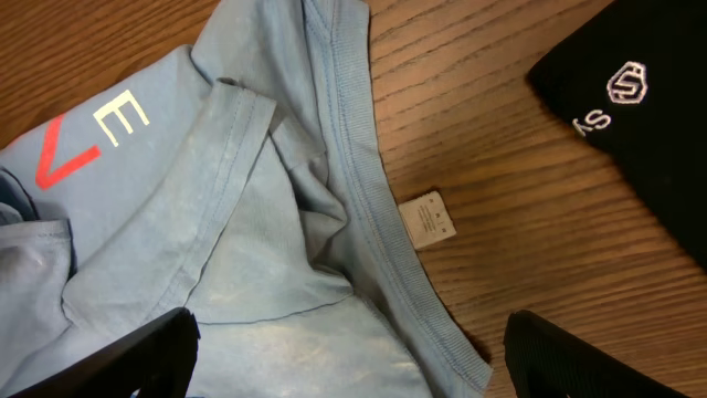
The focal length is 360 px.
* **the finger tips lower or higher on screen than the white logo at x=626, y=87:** Lower.
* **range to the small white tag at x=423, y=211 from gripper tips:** 11 cm.
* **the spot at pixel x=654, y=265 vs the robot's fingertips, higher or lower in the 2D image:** Higher.
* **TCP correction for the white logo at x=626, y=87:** Right 12 cm, then up 5 cm.
